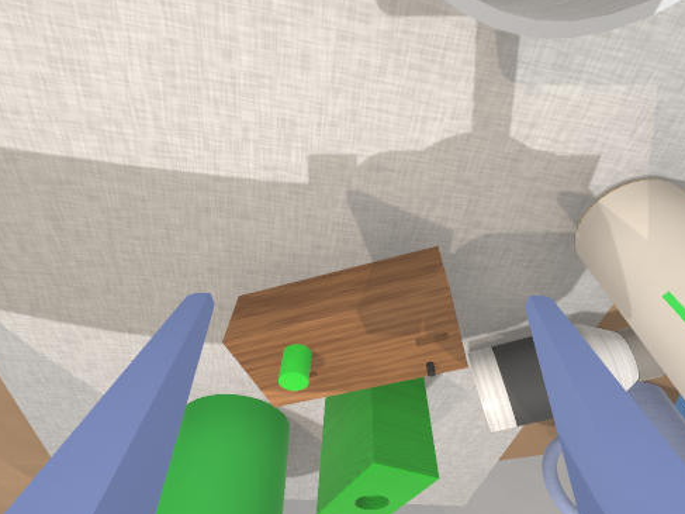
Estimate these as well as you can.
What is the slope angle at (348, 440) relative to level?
90 deg
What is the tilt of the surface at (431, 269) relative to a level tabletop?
90 deg
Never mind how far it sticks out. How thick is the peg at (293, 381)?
0.014m
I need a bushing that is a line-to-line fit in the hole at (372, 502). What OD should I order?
0.019m
